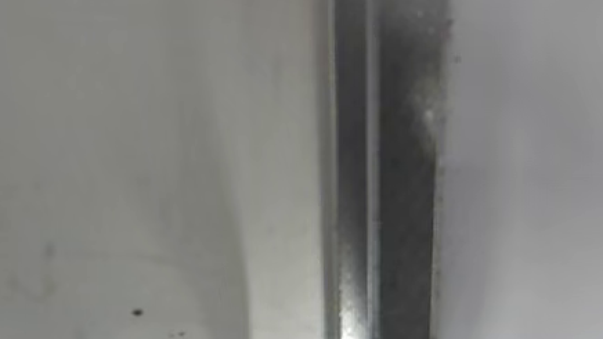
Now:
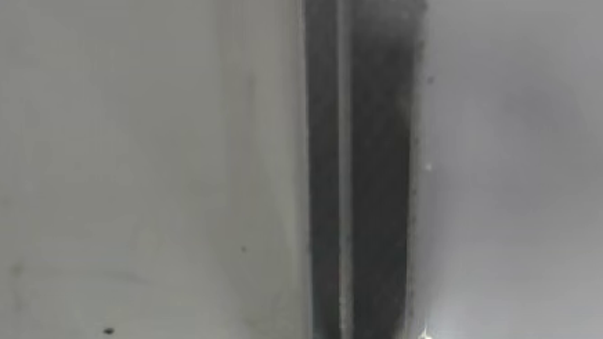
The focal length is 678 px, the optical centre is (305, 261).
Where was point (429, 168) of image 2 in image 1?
[454, 149]
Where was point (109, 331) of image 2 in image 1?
[138, 312]
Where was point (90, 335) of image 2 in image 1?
[118, 318]
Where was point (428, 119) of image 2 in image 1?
[453, 100]
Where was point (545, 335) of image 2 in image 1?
[570, 316]
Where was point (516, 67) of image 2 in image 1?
[542, 47]
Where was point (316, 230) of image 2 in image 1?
[341, 212]
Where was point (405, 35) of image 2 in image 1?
[431, 16]
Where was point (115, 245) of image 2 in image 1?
[144, 228]
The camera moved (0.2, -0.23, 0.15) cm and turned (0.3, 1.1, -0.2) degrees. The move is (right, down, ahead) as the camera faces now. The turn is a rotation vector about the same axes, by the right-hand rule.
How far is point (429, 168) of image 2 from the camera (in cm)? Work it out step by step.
Match in image 1: (454, 149)
Lens distortion: small
With the camera's turn undone = (454, 149) rotated by (-0.3, -1.1, 0.2) degrees = (441, 154)
Shift in y = 154 − 168 = -14 px
Pixels from centre = 154 − 261 = -107 px
Depth = (focal length × move down − pixels from centre × move ahead) / shift = (678 × (-0.23) − (-107) × 0.15) / (-14) = (-155.94 − (-16.05)) / (-14) = -139.89 / (-14) = 10.0 cm
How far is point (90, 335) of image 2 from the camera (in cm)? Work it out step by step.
Match in image 1: (118, 318)
Lens distortion: small
With the camera's turn undone = (118, 318) rotated by (-0.3, -1.1, 0.2) degrees = (104, 321)
Shift in x = 104 − 90 = 14 px
Pixels from centre = 104 − 305 = -201 px
Depth = (focal length × move right − pixels from centre × move ahead) / shift = (678 × 0.2 − (-201) × 0.15) / 14 = (135.6 − (-30.15)) / 14 = 165.75 / 14 = 11.8 cm
